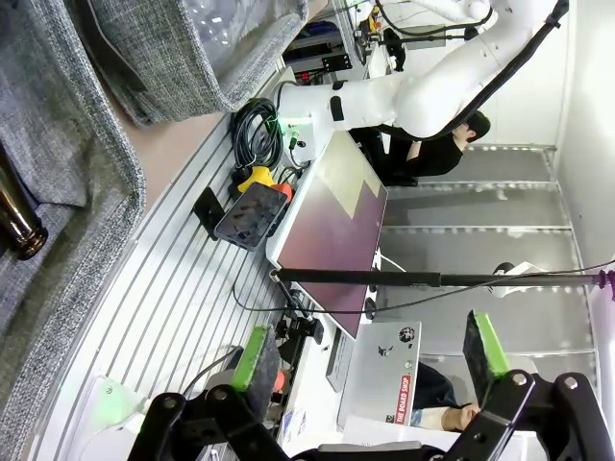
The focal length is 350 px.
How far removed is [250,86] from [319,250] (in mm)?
599

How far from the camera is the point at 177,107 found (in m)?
0.236

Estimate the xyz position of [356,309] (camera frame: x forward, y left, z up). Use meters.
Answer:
(0.898, -0.126, -0.195)

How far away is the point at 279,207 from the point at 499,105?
331.4 cm

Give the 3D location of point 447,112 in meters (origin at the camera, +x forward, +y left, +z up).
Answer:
(0.621, -0.274, 0.243)

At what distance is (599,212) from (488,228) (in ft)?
3.529

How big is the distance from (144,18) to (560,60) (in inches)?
139.72

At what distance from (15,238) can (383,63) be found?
2.257 m

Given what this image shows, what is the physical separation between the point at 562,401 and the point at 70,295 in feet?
0.689

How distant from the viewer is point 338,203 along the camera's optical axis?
96.2 cm

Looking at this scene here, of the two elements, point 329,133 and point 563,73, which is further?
point 563,73

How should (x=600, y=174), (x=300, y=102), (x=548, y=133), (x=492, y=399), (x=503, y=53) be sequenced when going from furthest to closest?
(x=548, y=133), (x=600, y=174), (x=300, y=102), (x=503, y=53), (x=492, y=399)

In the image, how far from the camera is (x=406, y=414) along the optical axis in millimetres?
822

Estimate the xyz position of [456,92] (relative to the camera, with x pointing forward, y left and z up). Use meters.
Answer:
(0.597, -0.289, 0.278)

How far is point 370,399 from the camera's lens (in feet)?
2.939

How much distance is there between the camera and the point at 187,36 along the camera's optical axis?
18.7 centimetres

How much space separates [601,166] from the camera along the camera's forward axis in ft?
6.983

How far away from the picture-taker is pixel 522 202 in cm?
293.2

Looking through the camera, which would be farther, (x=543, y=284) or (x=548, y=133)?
(x=548, y=133)

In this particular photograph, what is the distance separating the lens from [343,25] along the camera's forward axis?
4.953 feet

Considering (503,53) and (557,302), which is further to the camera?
(557,302)

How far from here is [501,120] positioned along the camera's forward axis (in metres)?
3.071

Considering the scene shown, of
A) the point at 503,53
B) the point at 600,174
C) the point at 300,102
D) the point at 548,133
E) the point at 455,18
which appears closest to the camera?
the point at 503,53
